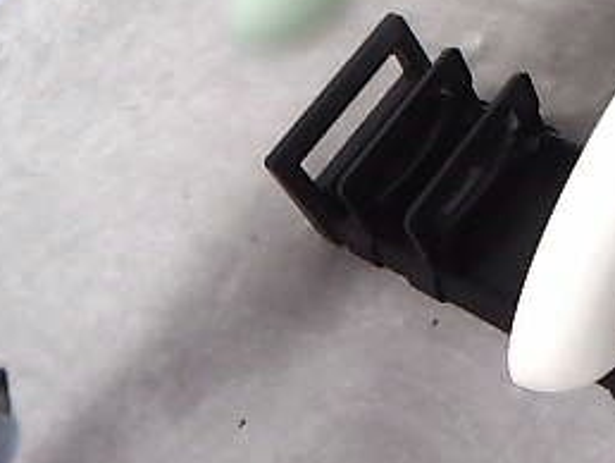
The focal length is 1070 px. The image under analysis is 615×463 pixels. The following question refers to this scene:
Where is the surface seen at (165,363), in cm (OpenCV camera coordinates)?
(-8.4, 7.9, 65.3)

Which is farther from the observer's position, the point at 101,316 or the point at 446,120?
the point at 101,316

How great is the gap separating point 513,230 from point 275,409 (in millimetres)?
165

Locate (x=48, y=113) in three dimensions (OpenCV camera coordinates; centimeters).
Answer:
(-19.8, -9.1, 84.2)

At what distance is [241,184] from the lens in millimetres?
711

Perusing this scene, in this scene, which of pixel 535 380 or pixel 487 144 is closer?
pixel 535 380

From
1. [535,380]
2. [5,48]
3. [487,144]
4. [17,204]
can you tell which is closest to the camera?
[535,380]

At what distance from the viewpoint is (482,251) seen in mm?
587

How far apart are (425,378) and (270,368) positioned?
9.6cm

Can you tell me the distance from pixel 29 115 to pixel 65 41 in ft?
0.252

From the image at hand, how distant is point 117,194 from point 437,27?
249 millimetres

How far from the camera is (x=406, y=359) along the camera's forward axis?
58.1cm

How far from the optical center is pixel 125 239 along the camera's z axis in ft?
2.390

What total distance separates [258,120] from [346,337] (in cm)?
19.8

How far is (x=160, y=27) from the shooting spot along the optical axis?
84.4cm

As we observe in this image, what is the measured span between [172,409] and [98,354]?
0.076 m

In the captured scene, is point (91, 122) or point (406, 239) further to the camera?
point (91, 122)

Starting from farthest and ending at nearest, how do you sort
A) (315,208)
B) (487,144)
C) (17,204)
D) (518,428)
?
(17,204) > (315,208) > (487,144) > (518,428)

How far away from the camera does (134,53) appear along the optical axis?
838mm

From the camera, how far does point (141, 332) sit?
26.61 inches

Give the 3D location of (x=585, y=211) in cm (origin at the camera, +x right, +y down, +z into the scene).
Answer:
(9.5, -0.7, 36.1)

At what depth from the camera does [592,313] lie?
393mm

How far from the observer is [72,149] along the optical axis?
80.5cm
